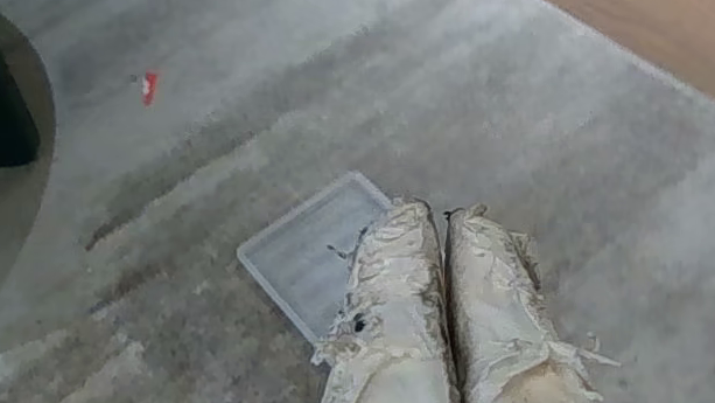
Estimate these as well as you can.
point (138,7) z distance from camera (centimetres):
124.2
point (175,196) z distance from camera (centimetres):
97.2
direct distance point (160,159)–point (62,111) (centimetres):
20.1
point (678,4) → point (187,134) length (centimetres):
71.3
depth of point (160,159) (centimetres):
101.9
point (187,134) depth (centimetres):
104.1
